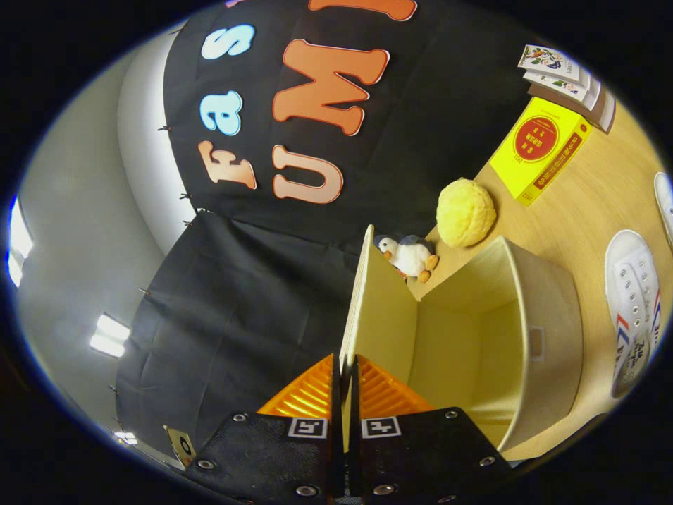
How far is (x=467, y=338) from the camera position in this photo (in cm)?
31.3

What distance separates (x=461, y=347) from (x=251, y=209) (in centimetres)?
111.6

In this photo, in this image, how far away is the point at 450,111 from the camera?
471 mm

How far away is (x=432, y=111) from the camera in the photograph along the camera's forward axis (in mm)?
495

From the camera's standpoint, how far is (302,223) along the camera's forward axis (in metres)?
1.12

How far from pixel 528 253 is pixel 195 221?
1.44 meters

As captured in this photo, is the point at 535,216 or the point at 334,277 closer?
the point at 535,216

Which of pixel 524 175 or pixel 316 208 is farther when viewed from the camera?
pixel 316 208

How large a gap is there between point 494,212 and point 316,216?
76.9 centimetres

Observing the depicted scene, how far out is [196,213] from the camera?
1.21 meters

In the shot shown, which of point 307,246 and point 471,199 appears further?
point 307,246

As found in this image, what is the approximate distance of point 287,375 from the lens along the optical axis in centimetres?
84.6

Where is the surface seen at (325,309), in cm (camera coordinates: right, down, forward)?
(-5.4, 30.5, 104.1)

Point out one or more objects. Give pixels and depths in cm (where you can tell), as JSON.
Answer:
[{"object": "table", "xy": [583, 209]}, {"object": "white shoe", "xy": [634, 308]}, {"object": "yellow round plush", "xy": [466, 212], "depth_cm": 43.7}, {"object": "cream storage box", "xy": [545, 329]}, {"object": "storage box lid", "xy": [375, 308]}, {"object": "small penguin toy", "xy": [409, 256], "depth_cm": 67.9}]

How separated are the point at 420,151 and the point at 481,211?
339 millimetres

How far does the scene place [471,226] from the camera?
44.0cm

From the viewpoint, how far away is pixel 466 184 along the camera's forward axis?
45.8 cm

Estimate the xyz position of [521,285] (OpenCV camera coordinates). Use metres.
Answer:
(0.173, 0.033, 0.164)
